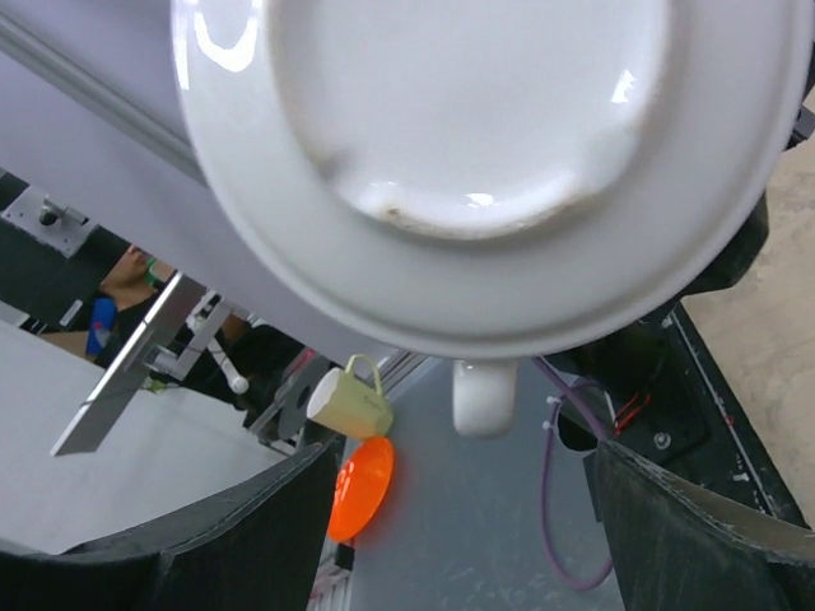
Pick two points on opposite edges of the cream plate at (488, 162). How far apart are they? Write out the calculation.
Actual span ~ 9.6 cm
Edges: (208, 178), (767, 178)
Span in pixels = 767 - 208 = 559 px
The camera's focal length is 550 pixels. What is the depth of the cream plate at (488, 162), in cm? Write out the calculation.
Depth = focal length * actual span / span in pixels = 550 * 9.6 / 559 = 9.4 cm
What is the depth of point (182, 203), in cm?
89.5
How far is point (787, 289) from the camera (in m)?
0.44
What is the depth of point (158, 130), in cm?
64.1
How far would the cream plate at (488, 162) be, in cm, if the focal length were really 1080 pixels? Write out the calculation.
Depth = focal length * actual span / span in pixels = 1080 * 9.6 / 559 = 18.5 cm
